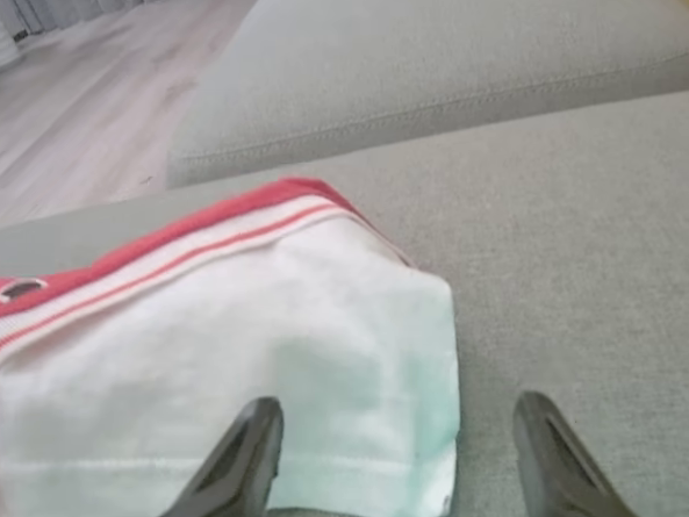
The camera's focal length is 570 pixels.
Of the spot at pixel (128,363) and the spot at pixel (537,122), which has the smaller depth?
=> spot at pixel (128,363)
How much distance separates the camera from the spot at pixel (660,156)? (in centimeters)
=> 29
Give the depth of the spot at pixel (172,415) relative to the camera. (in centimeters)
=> 17
